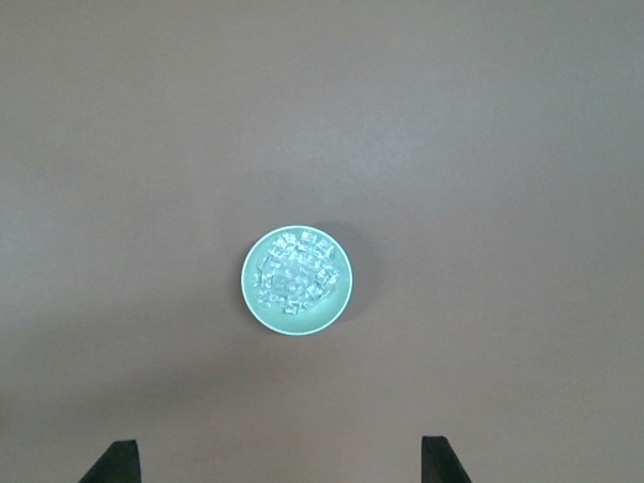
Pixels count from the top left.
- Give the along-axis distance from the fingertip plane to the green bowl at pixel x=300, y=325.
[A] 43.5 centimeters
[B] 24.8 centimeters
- [A] 43.5 centimeters
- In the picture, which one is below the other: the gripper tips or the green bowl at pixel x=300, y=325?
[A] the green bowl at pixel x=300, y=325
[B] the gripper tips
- [B] the gripper tips
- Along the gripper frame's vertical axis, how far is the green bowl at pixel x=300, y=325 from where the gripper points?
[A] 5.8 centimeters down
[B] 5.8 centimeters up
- [A] 5.8 centimeters down
